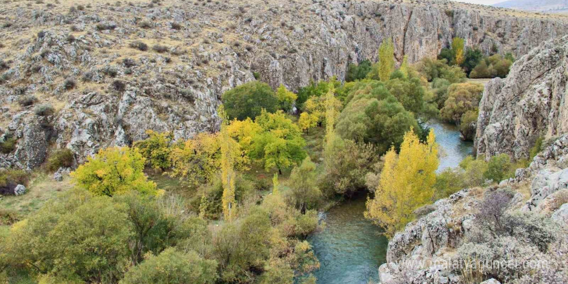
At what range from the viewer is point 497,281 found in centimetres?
1018

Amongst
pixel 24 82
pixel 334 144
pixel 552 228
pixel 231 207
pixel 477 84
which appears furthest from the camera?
pixel 477 84

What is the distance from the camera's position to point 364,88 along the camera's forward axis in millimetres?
60844

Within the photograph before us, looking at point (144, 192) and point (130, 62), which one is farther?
point (130, 62)

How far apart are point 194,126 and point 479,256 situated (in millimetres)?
42766

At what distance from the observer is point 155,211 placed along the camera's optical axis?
23.0 meters

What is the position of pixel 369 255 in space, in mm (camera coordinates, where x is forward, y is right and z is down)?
(28484, 7165, 9545)

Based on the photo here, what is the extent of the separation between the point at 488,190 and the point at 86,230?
74.5ft

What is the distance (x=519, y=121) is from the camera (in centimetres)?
2970

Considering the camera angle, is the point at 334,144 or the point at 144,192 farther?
the point at 334,144

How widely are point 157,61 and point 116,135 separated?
625 inches

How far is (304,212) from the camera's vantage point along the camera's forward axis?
3503 centimetres

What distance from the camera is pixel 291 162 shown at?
44438 millimetres

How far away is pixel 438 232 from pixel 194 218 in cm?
1604

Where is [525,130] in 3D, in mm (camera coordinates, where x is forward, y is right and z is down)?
(28750, 20387, -1010)

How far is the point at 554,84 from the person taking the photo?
26.7 m

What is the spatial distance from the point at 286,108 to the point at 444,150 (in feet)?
94.4

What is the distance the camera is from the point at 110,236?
1931 centimetres

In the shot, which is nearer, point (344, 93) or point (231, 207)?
point (231, 207)

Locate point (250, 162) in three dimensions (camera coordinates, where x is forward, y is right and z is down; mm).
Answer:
(46781, -4574, 2798)

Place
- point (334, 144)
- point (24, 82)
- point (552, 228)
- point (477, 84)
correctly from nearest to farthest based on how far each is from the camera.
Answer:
point (552, 228), point (334, 144), point (24, 82), point (477, 84)

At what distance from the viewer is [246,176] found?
42.1m

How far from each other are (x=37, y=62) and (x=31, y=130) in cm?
1401
